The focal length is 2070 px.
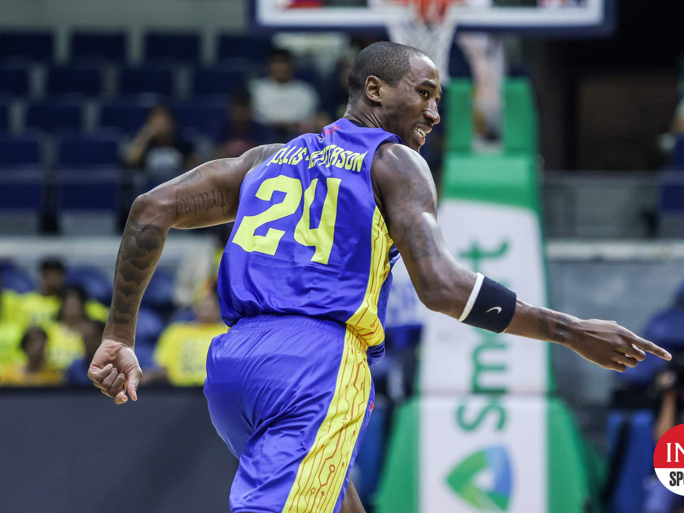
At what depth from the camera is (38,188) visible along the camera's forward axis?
19.9 meters

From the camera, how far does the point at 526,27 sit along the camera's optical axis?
543 inches

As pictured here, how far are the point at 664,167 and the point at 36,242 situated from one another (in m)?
8.25

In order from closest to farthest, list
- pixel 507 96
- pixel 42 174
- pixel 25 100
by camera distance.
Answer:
pixel 507 96, pixel 42 174, pixel 25 100

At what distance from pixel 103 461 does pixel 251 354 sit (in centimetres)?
576

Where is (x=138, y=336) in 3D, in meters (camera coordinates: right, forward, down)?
(-1.63, 16.58, 0.64)

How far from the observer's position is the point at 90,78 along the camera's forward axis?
23853 mm

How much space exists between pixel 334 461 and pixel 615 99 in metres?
24.7

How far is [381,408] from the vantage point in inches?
514

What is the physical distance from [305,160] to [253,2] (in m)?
8.76

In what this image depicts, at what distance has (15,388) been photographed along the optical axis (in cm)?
1105

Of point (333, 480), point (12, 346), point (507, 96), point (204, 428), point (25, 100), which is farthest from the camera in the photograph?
point (25, 100)

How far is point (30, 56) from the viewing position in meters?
25.4

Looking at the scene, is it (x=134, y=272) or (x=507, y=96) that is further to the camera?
(x=507, y=96)

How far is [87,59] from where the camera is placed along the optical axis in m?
24.8

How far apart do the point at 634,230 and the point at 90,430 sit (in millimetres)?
8938

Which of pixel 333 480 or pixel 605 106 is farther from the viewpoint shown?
pixel 605 106

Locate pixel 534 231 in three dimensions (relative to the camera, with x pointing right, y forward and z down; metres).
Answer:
(1.20, 12.86, -0.16)

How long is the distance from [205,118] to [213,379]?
16613 mm

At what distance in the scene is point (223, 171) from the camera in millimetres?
6206

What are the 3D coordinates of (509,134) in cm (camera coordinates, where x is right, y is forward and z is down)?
(110, 1359, -80)

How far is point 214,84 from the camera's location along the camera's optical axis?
2325 centimetres
